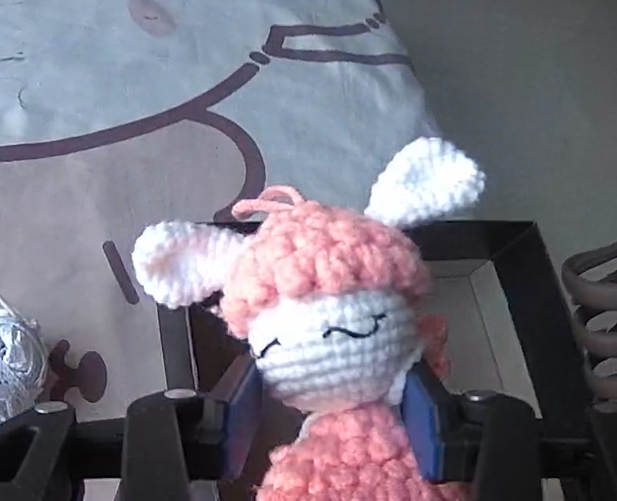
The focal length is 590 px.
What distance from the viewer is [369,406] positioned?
144 millimetres

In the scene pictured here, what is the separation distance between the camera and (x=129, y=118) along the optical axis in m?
0.32

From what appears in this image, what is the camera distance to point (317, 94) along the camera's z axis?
14.78 inches

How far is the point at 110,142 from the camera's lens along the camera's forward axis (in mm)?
309

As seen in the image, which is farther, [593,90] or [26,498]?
[593,90]

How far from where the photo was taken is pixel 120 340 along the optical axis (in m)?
0.26

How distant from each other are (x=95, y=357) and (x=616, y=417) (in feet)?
0.74

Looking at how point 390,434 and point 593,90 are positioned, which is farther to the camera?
point 593,90

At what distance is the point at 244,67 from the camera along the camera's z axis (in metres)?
0.37

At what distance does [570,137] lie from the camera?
733 mm

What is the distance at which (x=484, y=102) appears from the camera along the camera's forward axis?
69.9cm

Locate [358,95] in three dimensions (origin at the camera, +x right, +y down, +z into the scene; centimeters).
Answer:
(3.3, -10.5, 38.9)

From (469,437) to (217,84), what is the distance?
0.977 ft

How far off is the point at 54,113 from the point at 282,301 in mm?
230

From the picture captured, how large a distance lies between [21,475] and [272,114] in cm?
30.4

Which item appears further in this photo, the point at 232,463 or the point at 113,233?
the point at 113,233

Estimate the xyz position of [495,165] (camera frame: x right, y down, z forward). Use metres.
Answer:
(0.214, -0.098, 0.653)
